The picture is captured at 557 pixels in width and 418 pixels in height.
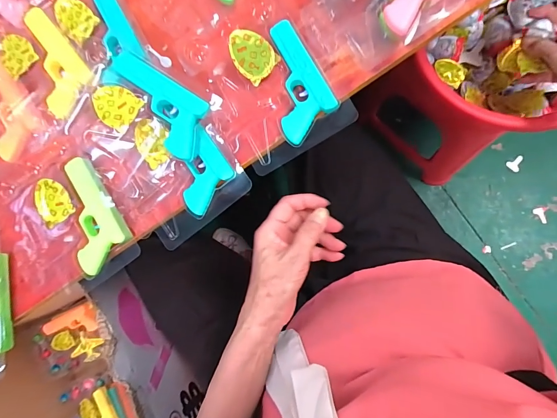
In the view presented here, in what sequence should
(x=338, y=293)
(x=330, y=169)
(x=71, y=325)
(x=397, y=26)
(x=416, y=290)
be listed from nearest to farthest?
(x=397, y=26)
(x=416, y=290)
(x=338, y=293)
(x=330, y=169)
(x=71, y=325)

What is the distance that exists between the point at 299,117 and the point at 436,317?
234 millimetres

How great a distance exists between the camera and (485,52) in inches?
21.05

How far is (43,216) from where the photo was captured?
37.0 cm

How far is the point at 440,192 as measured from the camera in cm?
93.1

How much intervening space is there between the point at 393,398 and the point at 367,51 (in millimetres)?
308

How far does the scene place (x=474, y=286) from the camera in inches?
14.30

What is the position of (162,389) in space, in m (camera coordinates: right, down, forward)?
(-0.189, 0.295, 0.570)

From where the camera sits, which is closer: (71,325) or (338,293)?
(338,293)

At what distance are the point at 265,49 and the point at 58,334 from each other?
794 mm

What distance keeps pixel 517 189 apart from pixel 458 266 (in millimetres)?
714

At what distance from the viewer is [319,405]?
0.779 ft

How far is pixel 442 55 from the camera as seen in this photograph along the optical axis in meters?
0.524

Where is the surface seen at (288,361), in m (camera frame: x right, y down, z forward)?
(0.010, 0.143, 0.321)

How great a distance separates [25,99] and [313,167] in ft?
1.169

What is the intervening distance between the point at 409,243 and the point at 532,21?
0.362m

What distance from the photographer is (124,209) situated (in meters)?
0.366

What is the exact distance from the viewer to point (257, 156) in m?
0.341

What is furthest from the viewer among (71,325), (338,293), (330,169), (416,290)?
(71,325)

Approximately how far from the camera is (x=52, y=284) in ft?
1.271

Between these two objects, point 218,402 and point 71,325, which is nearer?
point 218,402

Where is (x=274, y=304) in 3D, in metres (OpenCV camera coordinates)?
(-0.003, 0.088, 0.312)

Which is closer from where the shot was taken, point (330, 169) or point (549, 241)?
point (330, 169)
